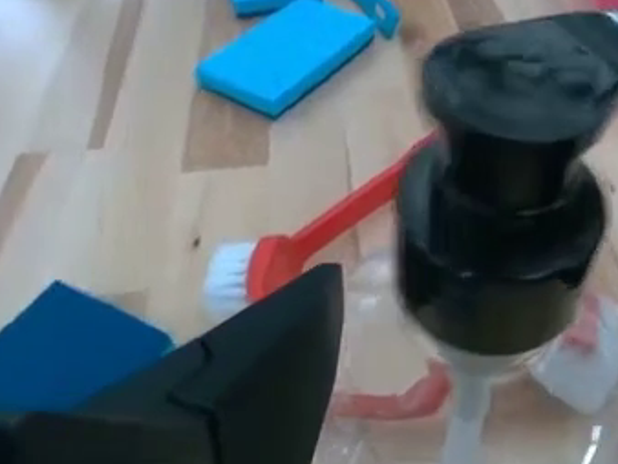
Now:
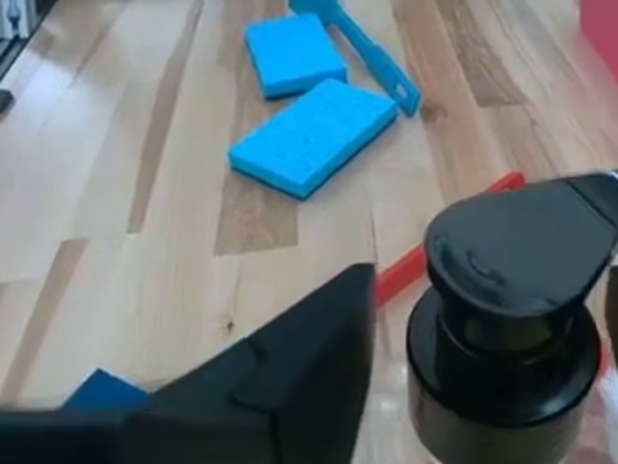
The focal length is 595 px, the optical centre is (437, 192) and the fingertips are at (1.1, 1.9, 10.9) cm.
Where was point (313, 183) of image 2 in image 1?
[285, 102]
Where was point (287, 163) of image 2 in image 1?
[259, 81]
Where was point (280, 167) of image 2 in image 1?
[251, 84]
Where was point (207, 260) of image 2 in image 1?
[173, 177]
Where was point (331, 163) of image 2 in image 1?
[304, 82]
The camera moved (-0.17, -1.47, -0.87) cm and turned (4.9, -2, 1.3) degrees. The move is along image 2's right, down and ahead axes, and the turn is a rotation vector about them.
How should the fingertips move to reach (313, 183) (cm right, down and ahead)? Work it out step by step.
In image 1: (285, 102)
Lens distortion: small
With the camera's turn undone = (285, 102) rotated by (-4.9, 2, -1.3) degrees = (307, 157)
Disparity in y = 157 − 183 = -26 px
Pixels from centre = 157 − 192 = -35 px
Depth = (focal length × move down − pixels from centre × move ahead) / disparity = (595 × (-1.47) − (-35) × (-0.87)) / (-26) = (-874.65 − 30.45) / (-26) = -905.1 / (-26) = 34.8 cm
Right of the camera = (x − centre x) × depth / focal length = (313 − 437) × 34.8 / 595 = -7.3 cm
Down from the camera = (y − centre y) × depth / focal length = (183 − 192) × 34.8 / 595 = -0.5 cm
Offset = (right, down, depth) − fingertips = (-7.3, -0.5, 34.8) − (1.1, 1.9, 10.9) = (-8.4, -2.4, 23.9) cm
Would closing now pinch that exact spot? no
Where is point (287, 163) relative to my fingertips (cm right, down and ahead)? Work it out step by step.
In image 1: (259, 81)
Lens distortion: small
With the camera's turn undone = (259, 81) rotated by (-4.9, 2, -1.3) degrees = (282, 137)
Disparity in y = 137 − 163 = -26 px
Pixels from centre = 137 − 192 = -55 px
Depth = (focal length × move down − pixels from centre × move ahead) / disparity = (595 × (-1.47) − (-55) × (-0.87)) / (-26) = (-874.65 − 47.85) / (-26) = -922.5 / (-26) = 35.5 cm
Right of the camera = (x − centre x) × depth / focal length = (287 − 437) × 35.5 / 595 = -8.9 cm
Down from the camera = (y − centre y) × depth / focal length = (163 − 192) × 35.5 / 595 = -1.7 cm
Offset = (right, down, depth) − fingertips = (-8.9, -1.7, 35.5) − (1.1, 1.9, 10.9) = (-10.0, -3.6, 24.6) cm
Would closing now pinch that exact spot? no
